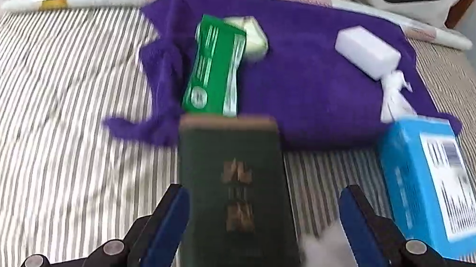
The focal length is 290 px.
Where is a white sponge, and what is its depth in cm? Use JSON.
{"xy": [367, 52], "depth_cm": 36.7}
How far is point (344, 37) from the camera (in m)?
0.381
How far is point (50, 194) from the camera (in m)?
0.203
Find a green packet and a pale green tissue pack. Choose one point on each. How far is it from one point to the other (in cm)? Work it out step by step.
Green packet: pixel (217, 71), depth ~ 29.2 cm
Pale green tissue pack: pixel (253, 35), depth ~ 33.2 cm
Gap in the image plane ~ 5.9 cm
Depth gap = 33.2 - 29.2 = 4.0 cm
Distance = sqrt(gap in the image plane**2 + depth gap**2) = sqrt(5.9**2 + 4.0**2) = 7.1 cm
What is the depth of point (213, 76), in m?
0.288
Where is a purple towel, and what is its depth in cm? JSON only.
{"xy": [307, 94], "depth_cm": 33.3}
